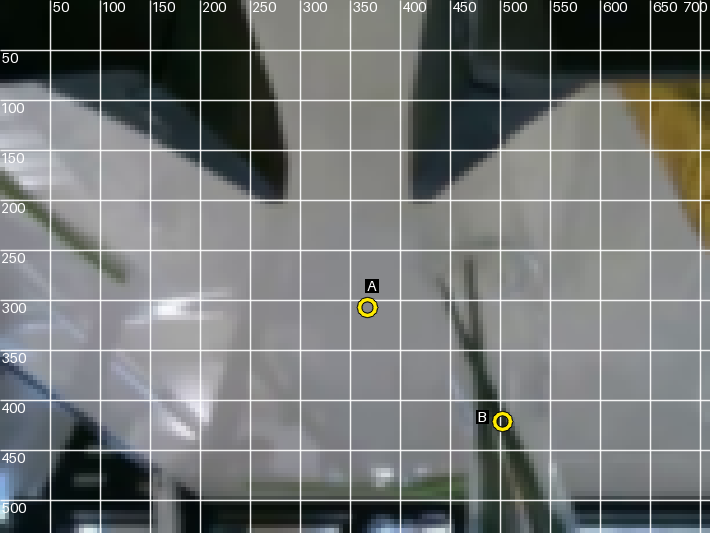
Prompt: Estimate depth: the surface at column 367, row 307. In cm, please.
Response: Roughly 30.6 centimetres.

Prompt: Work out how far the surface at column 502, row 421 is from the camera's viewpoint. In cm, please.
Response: Somewhere near 19.2 centimetres.

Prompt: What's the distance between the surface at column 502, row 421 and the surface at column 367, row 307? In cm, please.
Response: My estimate is 13.1 centimetres.

